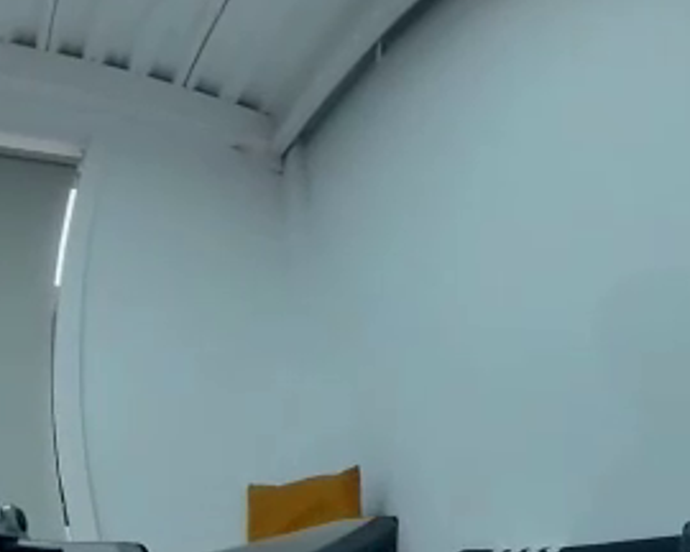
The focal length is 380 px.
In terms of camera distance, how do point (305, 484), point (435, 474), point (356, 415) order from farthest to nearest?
point (356, 415), point (305, 484), point (435, 474)

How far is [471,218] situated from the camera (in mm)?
1170

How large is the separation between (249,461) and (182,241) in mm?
985

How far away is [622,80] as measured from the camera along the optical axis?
803mm

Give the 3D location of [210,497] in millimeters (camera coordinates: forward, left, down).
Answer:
(1467, 577, 804)

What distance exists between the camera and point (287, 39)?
1.912m

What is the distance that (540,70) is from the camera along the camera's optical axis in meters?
1.041

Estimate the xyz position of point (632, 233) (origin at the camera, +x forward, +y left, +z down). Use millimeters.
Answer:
(718, -625, -123)

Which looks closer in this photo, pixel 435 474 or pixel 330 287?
pixel 435 474

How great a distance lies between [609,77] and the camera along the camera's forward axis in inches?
32.97

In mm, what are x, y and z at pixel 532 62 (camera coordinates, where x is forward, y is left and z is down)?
(1074, -513, -694)

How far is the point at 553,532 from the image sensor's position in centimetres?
74.7

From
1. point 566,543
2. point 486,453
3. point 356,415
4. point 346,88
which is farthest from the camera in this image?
point 346,88

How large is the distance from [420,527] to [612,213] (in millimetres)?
1191

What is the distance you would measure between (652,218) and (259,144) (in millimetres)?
2028

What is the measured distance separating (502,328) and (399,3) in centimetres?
140.1

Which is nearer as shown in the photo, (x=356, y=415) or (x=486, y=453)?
(x=486, y=453)

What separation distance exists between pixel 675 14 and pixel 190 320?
1.996m

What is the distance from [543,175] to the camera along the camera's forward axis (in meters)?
0.968

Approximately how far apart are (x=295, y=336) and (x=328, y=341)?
22.3 cm

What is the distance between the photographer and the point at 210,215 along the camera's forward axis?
202.5cm

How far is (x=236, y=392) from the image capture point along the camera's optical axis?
5.620 ft

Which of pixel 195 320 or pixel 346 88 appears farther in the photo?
pixel 346 88
